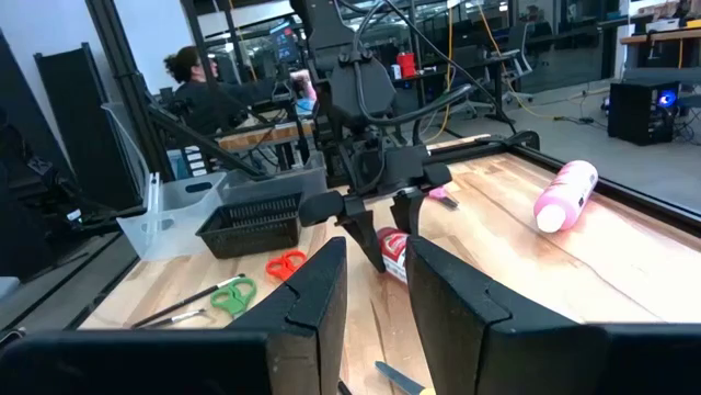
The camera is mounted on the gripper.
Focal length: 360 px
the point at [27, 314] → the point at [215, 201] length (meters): 2.638
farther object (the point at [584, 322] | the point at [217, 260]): point at [217, 260]
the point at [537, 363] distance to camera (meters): 0.045
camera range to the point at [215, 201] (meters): 0.589
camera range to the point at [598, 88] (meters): 4.503
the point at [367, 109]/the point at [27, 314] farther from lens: point at [27, 314]
